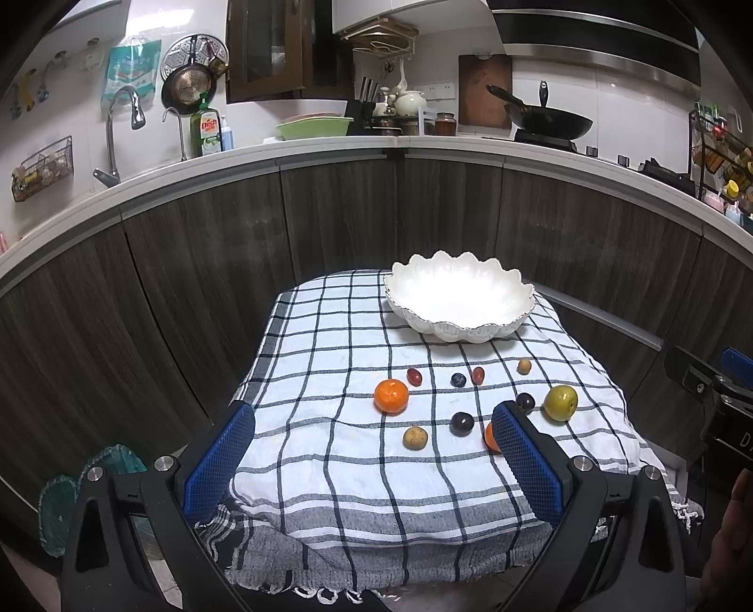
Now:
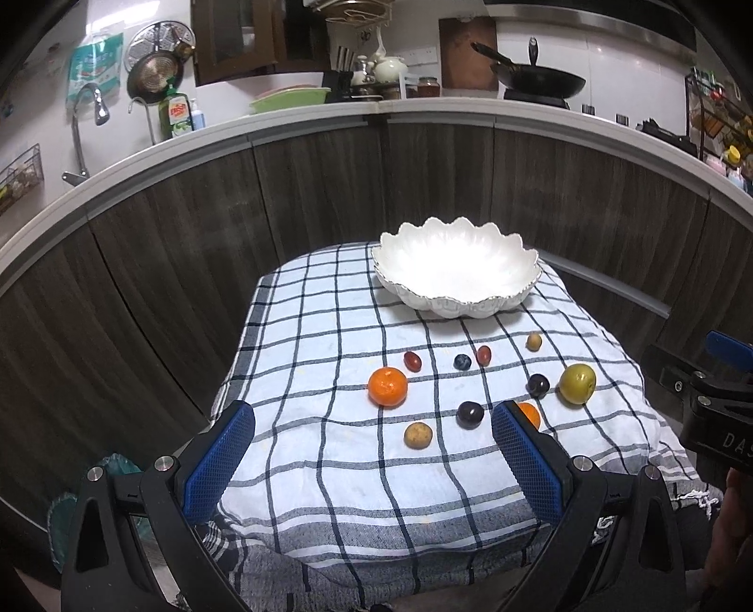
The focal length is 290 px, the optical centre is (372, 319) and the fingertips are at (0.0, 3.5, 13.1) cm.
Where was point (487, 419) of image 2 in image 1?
[477, 427]
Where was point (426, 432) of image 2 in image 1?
[422, 434]
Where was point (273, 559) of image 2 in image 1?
[276, 540]
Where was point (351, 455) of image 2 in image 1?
[355, 452]
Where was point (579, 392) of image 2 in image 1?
[561, 410]
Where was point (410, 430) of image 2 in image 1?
[408, 432]
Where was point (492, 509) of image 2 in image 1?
[477, 505]
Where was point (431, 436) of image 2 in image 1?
[426, 439]
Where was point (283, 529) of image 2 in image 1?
[289, 512]
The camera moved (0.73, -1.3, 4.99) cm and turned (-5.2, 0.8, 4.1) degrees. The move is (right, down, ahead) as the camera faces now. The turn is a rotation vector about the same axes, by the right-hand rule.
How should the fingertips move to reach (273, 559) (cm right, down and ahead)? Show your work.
Same point in image 1: (276, 540)
Lens distortion: too large to triangulate
Estimated depth ≈ 17.9 cm
Right of the camera ≈ -8.8 cm
Down from the camera ≈ 21.3 cm
Offset = (right, down, depth) - fingertips = (-8.8, 21.3, 17.9) - (0.0, 3.5, 13.1) = (-8.8, 17.8, 4.8) cm
Between the fingers? no
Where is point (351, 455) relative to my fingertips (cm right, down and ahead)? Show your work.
Same point in image 1: (355, 452)
Lens distortion: small
With the camera's turn undone = (355, 452) rotated by (5.2, -0.8, -4.1) degrees = (360, 422)
Parallax in y = 422 - 455 = -33 px
Pixels from centre = 422 - 319 = 103 px
Depth = (focal length * move down - pixels from centre * move ahead) / parallax = (290 * (-1.3) - 103 * 4.99) / (-33) = (-377 - 513.97) / (-33) = -890.97 / (-33) = 27.0 cm
Right of the camera ≈ -2.1 cm
Down from the camera ≈ 13.8 cm
Offset = (right, down, depth) - fingertips = (-2.1, 13.8, 27.0) - (0.0, 3.5, 13.1) = (-2.1, 10.3, 13.9) cm
Between the fingers? no
